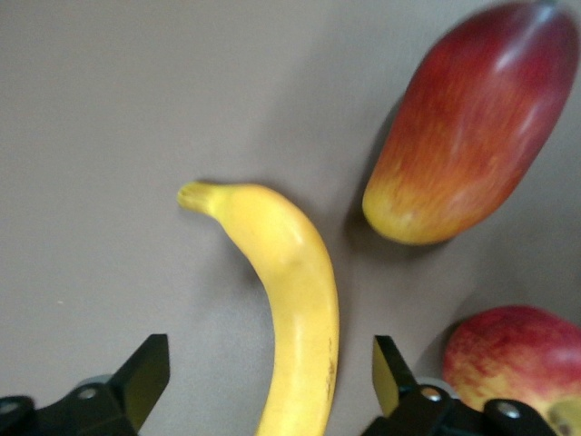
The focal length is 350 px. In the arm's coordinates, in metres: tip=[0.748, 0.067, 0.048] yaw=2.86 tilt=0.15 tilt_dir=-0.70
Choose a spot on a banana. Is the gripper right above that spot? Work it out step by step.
Banana: pixel (295, 301)
Spot straight below the gripper: (278, 341)
Gap right in the image ≈ 0.009 m
Gap up in the image ≈ 0.021 m
Image right, in the arm's axes = (cos(yaw), sin(yaw)) = (cos(2.86), sin(2.86)) = (-0.961, 0.278)
Image up, in the arm's axes = (-sin(yaw), cos(yaw)) = (-0.278, -0.961)
Move = gap right × image right + gap up × image up = 0.009 × (-0.961, 0.278) + 0.021 × (-0.278, -0.961) = (-0.014, -0.018) m
New position = tip + move = (0.748, 0.067) + (-0.014, -0.018) = (0.734, 0.049) m
Distance to move = √((-0.014)² + (-0.018)²) = 0.023 m
Lined up (within 0.02 m)? 0.023 ≥ 0.02, so no
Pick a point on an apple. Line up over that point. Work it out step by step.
Apple: pixel (513, 359)
Spot straight below the gripper: (278, 341)
Gap right in the image ≈ 0.103 m
Gap up in the image ≈ 0.004 m
Image right, in the arm's axes = (cos(yaw), sin(yaw)) = (cos(2.86), sin(2.86)) = (-0.961, 0.278)
Image up, in the arm's axes = (-sin(yaw), cos(yaw)) = (-0.278, -0.961)
Move = gap right × image right + gap up × image up = 0.103 × (-0.961, 0.278) + 0.004 × (-0.278, -0.961) = (-0.100, 0.025) m
New position = tip + move = (0.748, 0.067) + (-0.100, 0.025) = (0.648, 0.092) m
Distance to move = √((-0.100)² + 0.025²) = 0.103 m
Lined up before moving (within 0.02 m)? 0.103 ≥ 0.02, so no
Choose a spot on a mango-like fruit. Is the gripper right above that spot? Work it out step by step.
Mango-like fruit: pixel (472, 127)
Spot straight below the gripper: (278, 341)
Gap right in the image ≈ 0.086 m
Gap up in the image ≈ 0.100 m
Image right, in the arm's axes = (cos(yaw), sin(yaw)) = (cos(2.86), sin(2.86)) = (-0.961, 0.278)
Image up, in the arm's axes = (-sin(yaw), cos(yaw)) = (-0.278, -0.961)
Move = gap right × image right + gap up × image up = 0.086 × (-0.961, 0.278) + 0.100 × (-0.278, -0.961) = (-0.110, -0.072) m
New position = tip + move = (0.748, 0.067) + (-0.110, -0.072) = (0.638, -0.005) m
Distance to move = √((-0.110)² + (-0.072)²) = 0.131 m
Lined up (within 0.02 m)? 0.131 ≥ 0.02, so no
